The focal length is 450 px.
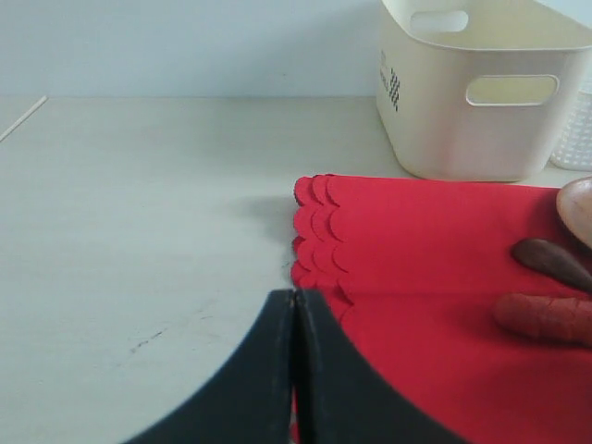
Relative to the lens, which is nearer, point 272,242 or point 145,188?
point 272,242

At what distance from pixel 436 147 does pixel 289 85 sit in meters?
0.28

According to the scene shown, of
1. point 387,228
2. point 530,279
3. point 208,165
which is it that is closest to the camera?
point 530,279

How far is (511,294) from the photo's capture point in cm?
32.4

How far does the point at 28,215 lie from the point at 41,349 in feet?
0.56

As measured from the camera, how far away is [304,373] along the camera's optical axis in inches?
3.50

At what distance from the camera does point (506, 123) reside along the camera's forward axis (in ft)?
1.42

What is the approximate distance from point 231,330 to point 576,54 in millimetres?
364

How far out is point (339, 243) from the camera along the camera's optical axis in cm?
38.9

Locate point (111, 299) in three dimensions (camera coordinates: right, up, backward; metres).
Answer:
(-0.140, -0.075, -0.352)

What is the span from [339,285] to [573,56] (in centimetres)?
28.0

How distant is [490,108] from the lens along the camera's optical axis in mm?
421

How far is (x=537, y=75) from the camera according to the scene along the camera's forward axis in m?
0.40

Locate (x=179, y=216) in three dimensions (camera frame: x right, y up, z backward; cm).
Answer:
(-11.0, -1.5, -43.6)

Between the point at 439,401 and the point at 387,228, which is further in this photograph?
the point at 387,228

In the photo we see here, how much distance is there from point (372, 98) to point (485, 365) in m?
0.44

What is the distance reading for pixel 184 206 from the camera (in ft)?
1.47

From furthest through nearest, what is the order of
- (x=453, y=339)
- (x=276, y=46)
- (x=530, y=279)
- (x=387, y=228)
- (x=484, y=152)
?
(x=276, y=46) → (x=484, y=152) → (x=387, y=228) → (x=530, y=279) → (x=453, y=339)

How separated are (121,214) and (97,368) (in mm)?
171

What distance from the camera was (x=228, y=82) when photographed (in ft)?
2.15

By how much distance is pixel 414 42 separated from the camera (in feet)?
1.38

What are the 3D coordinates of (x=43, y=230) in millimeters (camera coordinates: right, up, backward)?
(-229, -27, -420)

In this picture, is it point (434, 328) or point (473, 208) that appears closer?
point (434, 328)
